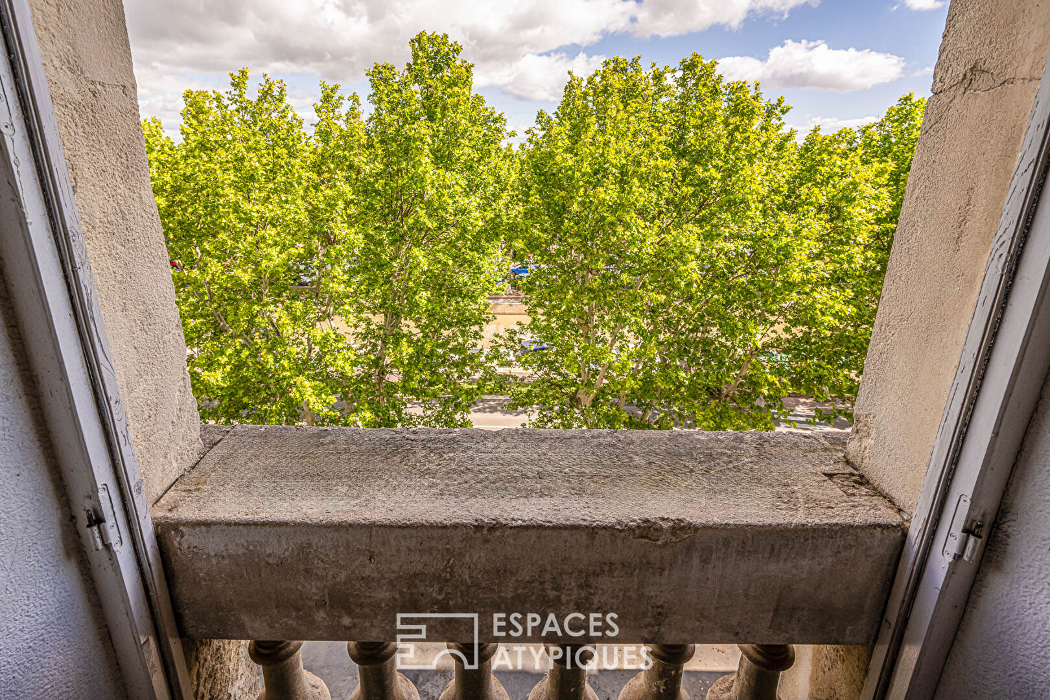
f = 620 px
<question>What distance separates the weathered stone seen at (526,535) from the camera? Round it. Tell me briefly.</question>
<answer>Around 0.95 metres.</answer>
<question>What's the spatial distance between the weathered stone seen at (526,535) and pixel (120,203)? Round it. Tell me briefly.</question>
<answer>Approximately 0.78 metres.</answer>
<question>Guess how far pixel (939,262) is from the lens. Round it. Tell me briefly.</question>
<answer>Close to 0.94 metres.</answer>
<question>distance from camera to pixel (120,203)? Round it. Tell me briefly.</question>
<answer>0.93 metres from the camera.</answer>
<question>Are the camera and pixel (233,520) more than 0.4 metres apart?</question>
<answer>Yes</answer>
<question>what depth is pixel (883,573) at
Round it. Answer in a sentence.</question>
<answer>I'd say 0.96 metres.</answer>
